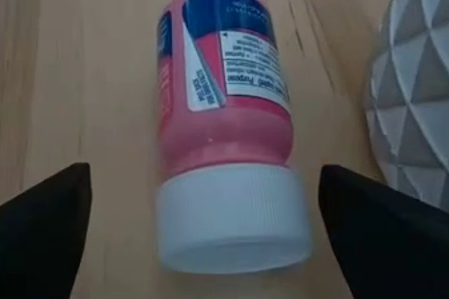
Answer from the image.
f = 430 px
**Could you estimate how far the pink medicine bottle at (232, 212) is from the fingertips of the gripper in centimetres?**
From the end effector fingertips to the pink medicine bottle at (232, 212) it is 1.7cm.

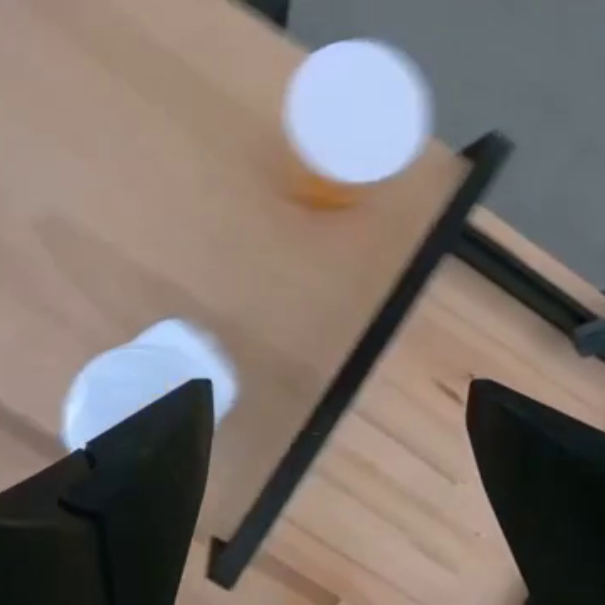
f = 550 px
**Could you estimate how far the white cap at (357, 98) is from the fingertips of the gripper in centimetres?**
From the end effector fingertips to the white cap at (357, 98) it is 10.4cm.

